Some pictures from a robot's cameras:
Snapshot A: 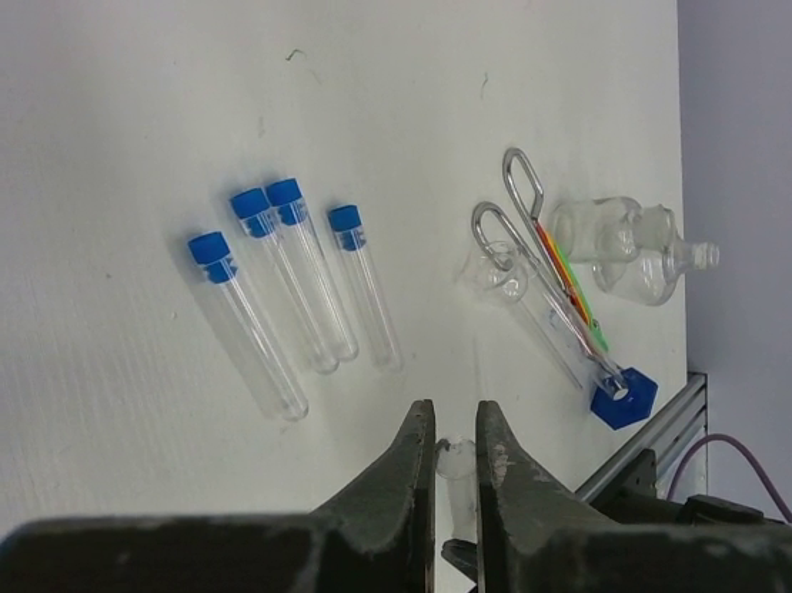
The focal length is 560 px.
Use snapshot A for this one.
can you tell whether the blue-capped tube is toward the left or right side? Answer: left
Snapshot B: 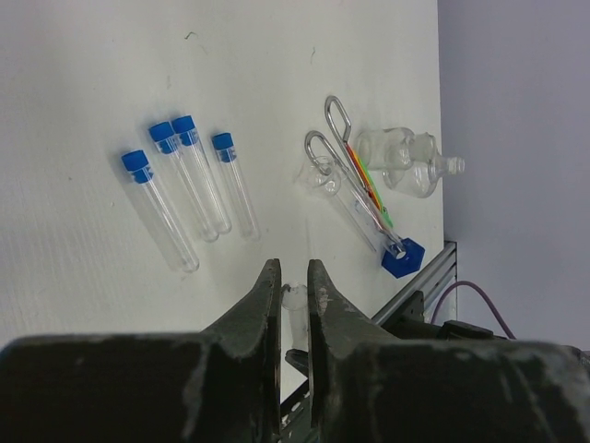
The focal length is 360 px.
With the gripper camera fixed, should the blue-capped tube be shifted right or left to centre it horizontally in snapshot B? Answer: right
